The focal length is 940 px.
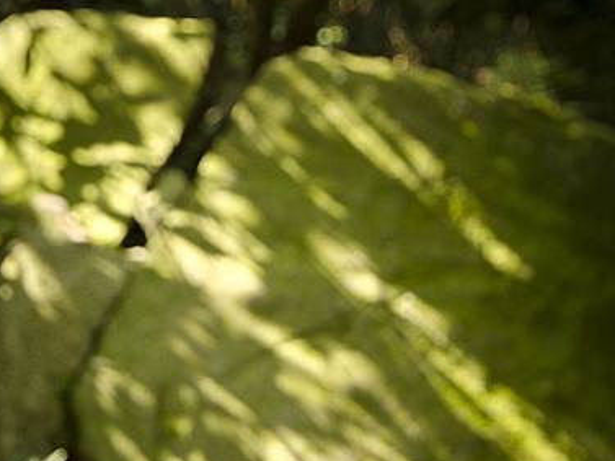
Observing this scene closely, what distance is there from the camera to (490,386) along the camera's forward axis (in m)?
3.57

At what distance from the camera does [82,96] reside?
5.09 metres

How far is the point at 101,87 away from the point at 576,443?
308 centimetres

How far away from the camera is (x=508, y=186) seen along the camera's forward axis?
13.3 feet

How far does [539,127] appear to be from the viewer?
13.8 feet

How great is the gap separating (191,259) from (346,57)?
126 centimetres

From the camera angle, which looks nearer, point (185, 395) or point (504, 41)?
point (185, 395)

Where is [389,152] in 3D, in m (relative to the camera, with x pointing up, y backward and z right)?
(0.34, -4.17, 0.36)

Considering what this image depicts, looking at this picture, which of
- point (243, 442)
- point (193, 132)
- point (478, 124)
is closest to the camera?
point (243, 442)

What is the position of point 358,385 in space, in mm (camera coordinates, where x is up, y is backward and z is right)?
(-591, -3619, 192)

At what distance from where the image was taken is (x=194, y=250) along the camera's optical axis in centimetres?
402

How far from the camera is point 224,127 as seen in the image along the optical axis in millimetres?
4445

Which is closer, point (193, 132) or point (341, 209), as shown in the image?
point (341, 209)

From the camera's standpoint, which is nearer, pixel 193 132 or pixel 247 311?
pixel 247 311

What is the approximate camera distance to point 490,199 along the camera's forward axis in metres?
4.03

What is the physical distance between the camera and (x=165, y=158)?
494cm

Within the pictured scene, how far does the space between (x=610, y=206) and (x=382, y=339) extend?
116 cm

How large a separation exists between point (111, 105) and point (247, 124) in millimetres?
1092

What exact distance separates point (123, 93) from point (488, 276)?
7.68ft

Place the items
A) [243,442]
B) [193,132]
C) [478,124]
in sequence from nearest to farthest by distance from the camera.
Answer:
[243,442] < [478,124] < [193,132]

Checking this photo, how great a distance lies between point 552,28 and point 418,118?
1.13 m

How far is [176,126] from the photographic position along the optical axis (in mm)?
5019

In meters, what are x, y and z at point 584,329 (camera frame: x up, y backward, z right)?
(-0.38, -3.71, 1.06)
